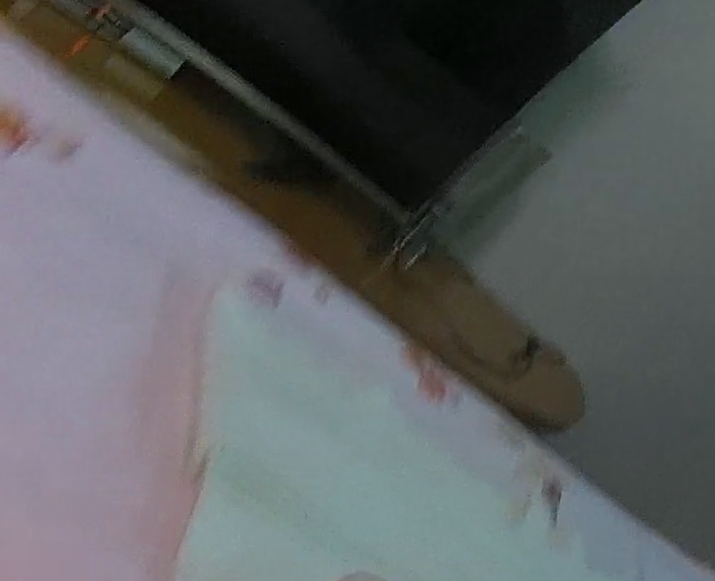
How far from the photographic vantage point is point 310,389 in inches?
17.20

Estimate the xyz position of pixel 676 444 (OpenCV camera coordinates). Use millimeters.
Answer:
(682, 310, 1464)

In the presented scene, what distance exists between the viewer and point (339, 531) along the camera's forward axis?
34.9 centimetres

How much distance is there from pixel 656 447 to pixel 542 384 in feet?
1.550

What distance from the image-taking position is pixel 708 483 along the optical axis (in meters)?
1.500

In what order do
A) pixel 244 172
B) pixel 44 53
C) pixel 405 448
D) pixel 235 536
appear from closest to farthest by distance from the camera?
pixel 235 536 < pixel 405 448 < pixel 44 53 < pixel 244 172

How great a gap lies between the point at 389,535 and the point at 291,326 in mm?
161

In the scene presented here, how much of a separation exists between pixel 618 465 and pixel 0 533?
1.465 metres

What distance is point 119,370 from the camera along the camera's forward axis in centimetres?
32.7

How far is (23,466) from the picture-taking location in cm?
24.7

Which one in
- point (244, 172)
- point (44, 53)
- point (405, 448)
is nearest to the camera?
point (405, 448)

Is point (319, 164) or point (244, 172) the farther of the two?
point (319, 164)

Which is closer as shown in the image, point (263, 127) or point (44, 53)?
point (44, 53)

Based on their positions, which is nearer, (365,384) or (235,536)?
(235,536)

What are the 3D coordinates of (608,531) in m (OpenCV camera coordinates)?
(0.232, 0.218, 0.633)

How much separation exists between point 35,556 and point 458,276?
3.606ft

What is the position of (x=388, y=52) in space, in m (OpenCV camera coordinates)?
(0.034, -0.321, 0.961)

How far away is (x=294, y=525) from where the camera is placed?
0.330 metres

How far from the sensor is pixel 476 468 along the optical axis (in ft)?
1.724

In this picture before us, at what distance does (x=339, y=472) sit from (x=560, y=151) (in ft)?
3.270

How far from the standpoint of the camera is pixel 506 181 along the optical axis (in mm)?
1175

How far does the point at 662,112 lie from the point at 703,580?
81.4 cm

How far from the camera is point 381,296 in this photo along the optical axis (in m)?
0.934
